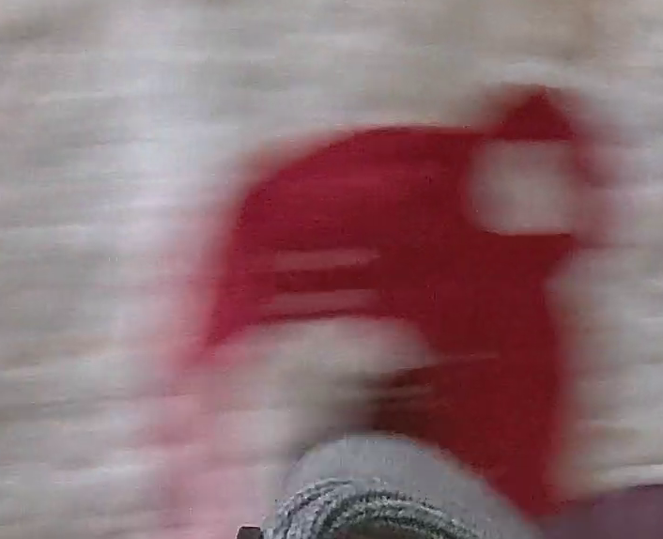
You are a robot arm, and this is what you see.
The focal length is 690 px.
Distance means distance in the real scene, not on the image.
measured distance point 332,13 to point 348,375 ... 0.137 meters
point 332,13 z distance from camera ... 0.255 meters
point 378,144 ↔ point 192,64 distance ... 0.075 meters
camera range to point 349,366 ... 0.255 meters
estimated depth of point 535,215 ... 0.272 meters
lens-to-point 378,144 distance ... 0.259 meters
